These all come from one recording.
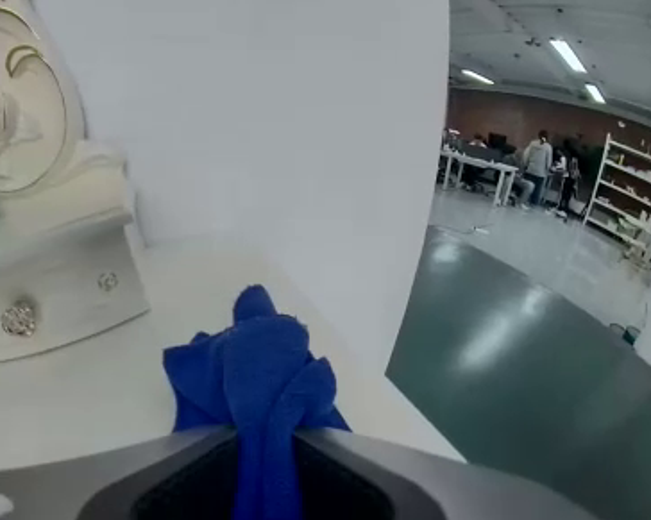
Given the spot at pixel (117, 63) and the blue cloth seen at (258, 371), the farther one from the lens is the spot at pixel (117, 63).
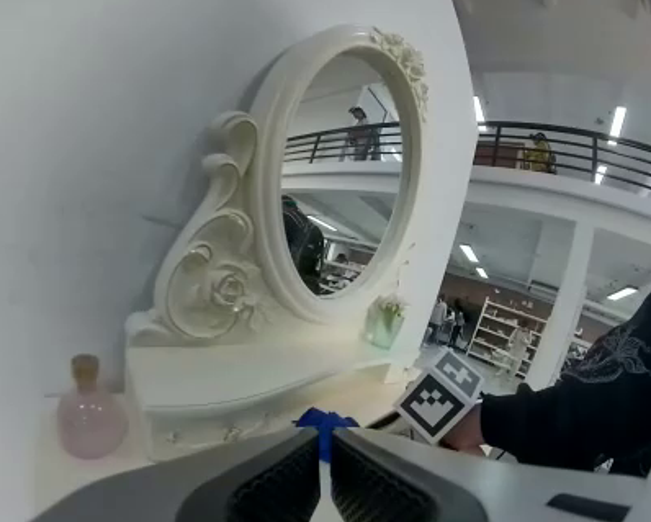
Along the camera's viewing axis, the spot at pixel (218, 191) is 318 millimeters out.
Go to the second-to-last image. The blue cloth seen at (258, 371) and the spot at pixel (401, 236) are 493 millimeters apart.
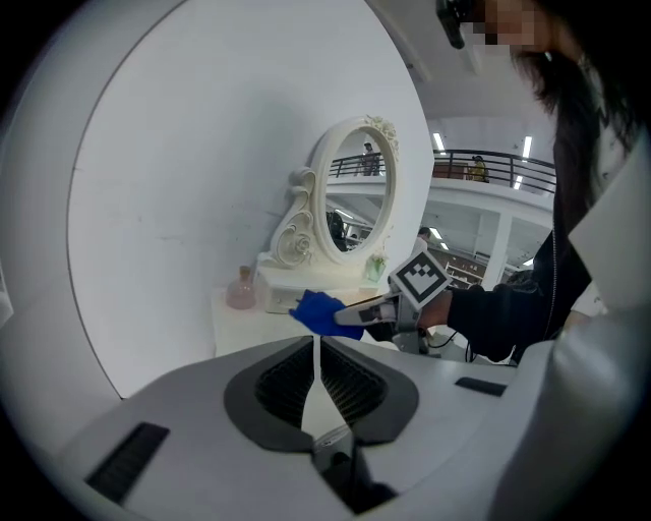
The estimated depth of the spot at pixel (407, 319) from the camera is 187 millimeters.
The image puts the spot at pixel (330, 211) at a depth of 579 millimeters.
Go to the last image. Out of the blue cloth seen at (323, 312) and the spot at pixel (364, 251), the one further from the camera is the spot at pixel (364, 251).
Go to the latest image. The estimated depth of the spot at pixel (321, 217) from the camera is 511 millimeters.
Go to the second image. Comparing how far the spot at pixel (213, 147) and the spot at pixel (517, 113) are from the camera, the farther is the spot at pixel (517, 113).
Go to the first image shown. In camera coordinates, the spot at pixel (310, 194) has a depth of 370 millimeters.
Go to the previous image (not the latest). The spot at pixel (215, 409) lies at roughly 211 millimeters from the camera.
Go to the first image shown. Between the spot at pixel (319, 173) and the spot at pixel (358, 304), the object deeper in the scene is the spot at pixel (358, 304).
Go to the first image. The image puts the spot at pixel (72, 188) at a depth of 179 millimeters.
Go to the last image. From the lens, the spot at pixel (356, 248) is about 760 millimeters away.
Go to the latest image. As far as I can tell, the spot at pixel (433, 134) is 2995 millimeters from the camera.
